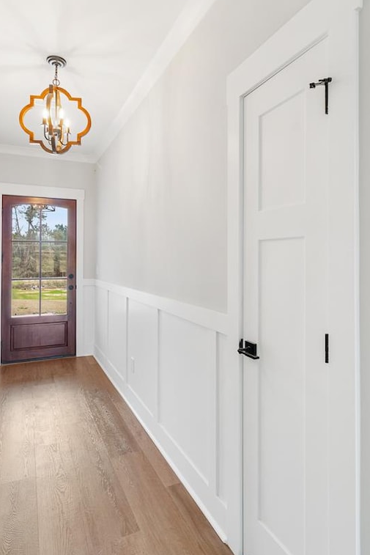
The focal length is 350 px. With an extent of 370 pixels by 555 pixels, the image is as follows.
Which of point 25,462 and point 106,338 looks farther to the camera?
point 106,338

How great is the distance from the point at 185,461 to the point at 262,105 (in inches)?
73.7

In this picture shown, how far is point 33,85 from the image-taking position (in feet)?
8.87

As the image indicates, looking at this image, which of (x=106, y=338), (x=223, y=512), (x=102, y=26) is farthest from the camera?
(x=106, y=338)

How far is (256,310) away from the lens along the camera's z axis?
1448 millimetres

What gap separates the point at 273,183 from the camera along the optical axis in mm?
1333

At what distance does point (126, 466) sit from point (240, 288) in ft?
4.73

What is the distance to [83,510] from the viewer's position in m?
1.82

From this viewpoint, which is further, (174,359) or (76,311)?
(76,311)

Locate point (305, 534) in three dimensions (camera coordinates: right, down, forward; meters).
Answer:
(0.40, 0.86, 1.24)

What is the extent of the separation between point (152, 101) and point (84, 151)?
2078mm

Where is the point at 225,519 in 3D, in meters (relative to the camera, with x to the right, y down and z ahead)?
(0.18, 1.10, 1.68)

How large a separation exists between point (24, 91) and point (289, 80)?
246 cm

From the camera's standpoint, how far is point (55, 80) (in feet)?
8.20

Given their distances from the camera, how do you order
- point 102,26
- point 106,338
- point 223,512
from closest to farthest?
point 223,512 → point 102,26 → point 106,338

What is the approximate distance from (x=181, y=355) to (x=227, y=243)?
2.73 ft

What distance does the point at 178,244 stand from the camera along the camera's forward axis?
213 centimetres

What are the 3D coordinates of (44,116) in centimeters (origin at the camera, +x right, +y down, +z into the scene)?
(-90, -103, 217)

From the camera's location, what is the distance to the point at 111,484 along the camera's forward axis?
6.69ft

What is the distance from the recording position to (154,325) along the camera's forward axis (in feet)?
8.32

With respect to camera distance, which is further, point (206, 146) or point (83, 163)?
point (83, 163)

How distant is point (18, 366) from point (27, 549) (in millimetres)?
2845

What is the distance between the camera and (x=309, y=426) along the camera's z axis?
3.94 feet
